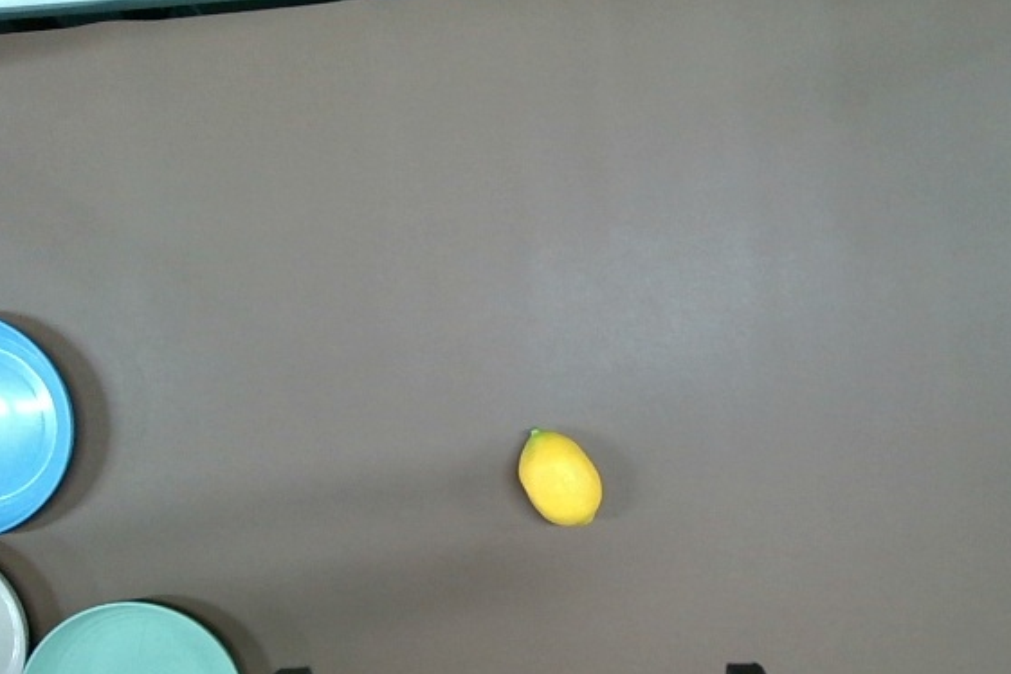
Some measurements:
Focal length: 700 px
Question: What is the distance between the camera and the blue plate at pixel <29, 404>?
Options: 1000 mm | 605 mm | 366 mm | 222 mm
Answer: 605 mm

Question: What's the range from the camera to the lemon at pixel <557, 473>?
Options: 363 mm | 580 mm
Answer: 580 mm

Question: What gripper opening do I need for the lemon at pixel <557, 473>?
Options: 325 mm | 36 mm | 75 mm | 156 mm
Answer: 75 mm

